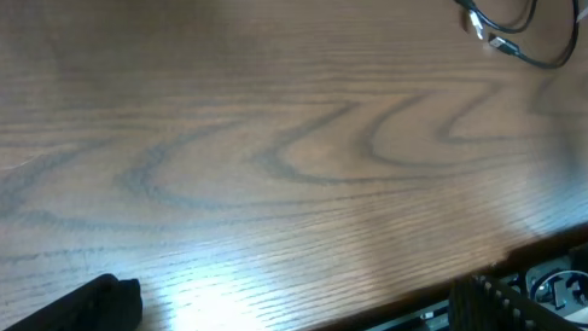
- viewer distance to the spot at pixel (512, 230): 44.8 centimeters
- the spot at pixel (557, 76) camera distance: 47.4 centimeters
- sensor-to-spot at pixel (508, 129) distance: 44.6 centimeters
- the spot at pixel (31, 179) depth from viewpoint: 28.6 centimeters
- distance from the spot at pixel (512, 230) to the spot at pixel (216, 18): 39.2 centimeters
